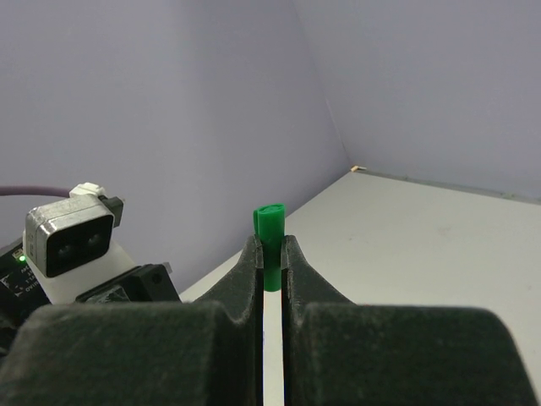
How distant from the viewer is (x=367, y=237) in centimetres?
65.5

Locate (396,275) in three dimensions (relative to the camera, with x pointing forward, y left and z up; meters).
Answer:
(0.539, -0.196, -0.110)

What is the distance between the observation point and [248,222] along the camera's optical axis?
2.800 ft

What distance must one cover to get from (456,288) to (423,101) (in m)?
0.369

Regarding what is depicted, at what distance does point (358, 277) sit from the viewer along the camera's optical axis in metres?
0.572

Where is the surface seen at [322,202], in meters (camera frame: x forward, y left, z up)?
(0.846, -0.118, 0.012)

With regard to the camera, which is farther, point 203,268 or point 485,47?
point 203,268

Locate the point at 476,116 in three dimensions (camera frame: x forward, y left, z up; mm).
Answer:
(575, -351, 160)

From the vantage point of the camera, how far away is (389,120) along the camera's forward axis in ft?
2.454

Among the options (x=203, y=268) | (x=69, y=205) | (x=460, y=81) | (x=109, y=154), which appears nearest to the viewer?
(x=69, y=205)

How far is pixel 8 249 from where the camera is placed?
9.10 inches

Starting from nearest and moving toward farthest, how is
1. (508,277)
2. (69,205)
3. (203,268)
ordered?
1. (69,205)
2. (508,277)
3. (203,268)

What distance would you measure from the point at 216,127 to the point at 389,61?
39.1 centimetres

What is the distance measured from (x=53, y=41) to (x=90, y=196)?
54.6 cm

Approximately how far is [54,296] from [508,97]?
635 millimetres

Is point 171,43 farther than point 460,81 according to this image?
Yes

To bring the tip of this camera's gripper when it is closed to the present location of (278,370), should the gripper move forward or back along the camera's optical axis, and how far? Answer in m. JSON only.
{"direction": "forward", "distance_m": 0.330}

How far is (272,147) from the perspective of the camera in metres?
0.839

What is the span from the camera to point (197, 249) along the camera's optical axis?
0.803m

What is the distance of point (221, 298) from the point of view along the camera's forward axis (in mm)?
80

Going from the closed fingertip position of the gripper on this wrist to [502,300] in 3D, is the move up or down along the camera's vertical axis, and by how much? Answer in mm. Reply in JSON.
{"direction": "down", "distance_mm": 105}

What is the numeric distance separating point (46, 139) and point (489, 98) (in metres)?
0.783

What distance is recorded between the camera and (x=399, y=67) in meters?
0.647

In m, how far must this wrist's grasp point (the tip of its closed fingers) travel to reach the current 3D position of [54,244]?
0.132

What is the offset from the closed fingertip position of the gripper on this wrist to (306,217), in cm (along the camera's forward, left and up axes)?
(66.6, -7.6, -0.9)

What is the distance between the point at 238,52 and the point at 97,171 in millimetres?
398
